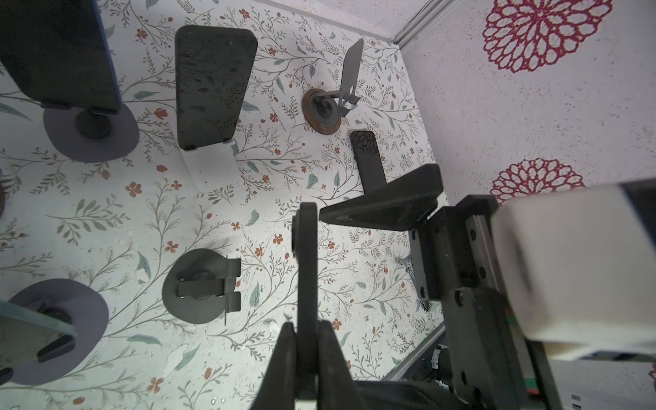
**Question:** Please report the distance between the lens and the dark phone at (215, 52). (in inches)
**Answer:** about 7.8 inches

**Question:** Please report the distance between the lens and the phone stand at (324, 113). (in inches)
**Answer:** about 18.0 inches

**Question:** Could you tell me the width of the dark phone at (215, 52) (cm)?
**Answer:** about 6.8 centimetres

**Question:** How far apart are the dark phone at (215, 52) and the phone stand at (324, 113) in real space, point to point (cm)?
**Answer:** about 28.6 centimetres

